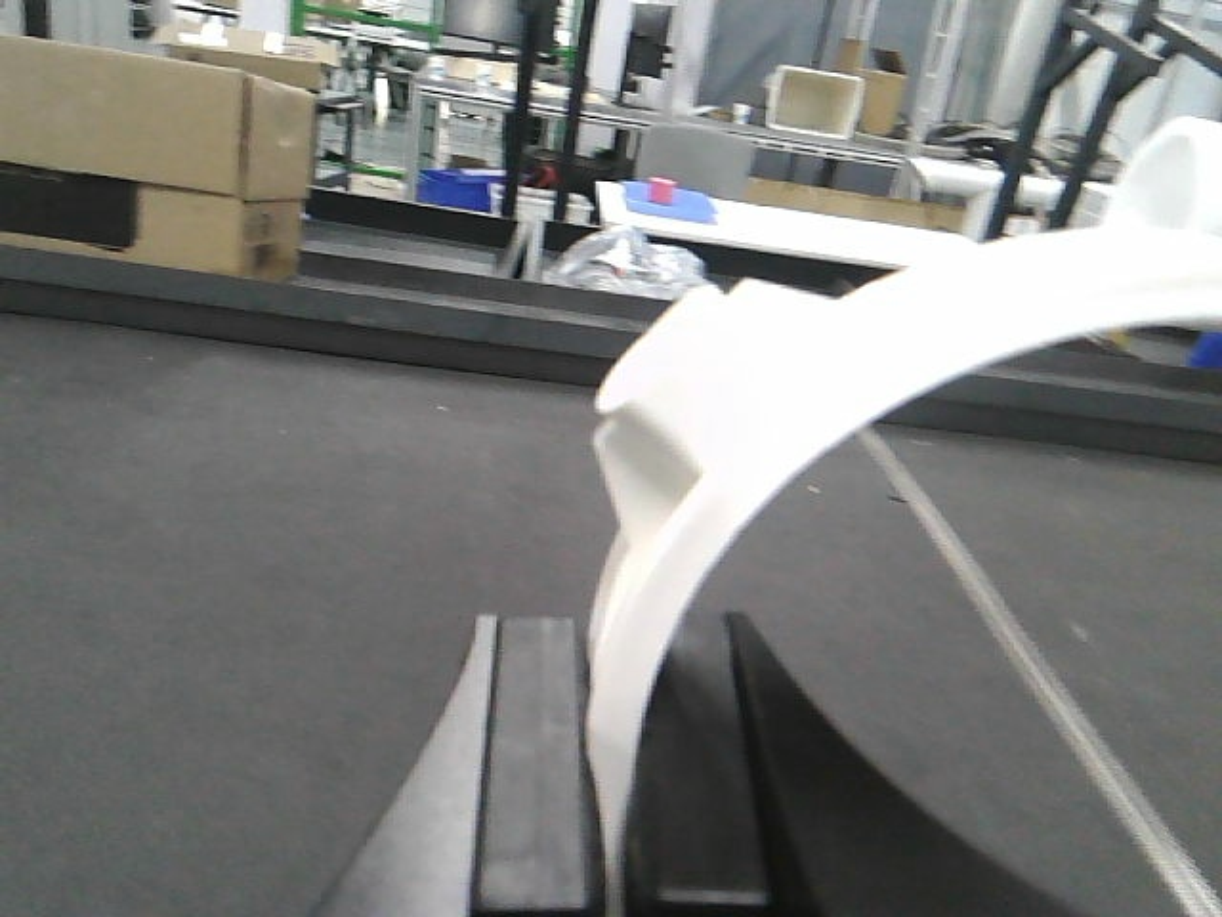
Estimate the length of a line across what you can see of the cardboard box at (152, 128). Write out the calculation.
True size ≈ 13.2 cm
Edge pixels: (144, 181), (163, 59)
Size in the image = √((163 − 144)² + (181 − 59)²) = 123 px
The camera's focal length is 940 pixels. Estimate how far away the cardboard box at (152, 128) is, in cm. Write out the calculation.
Depth = focal length × true size / size in the image = 940 × 13.2 / 123 = 100.9 cm
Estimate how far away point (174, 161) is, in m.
1.02
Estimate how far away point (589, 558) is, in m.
0.76
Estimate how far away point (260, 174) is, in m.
1.08
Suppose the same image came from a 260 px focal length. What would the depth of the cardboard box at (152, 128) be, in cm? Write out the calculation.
Depth = focal length × true size / size in the image = 260 × 13.2 / 123 = 27.9 cm
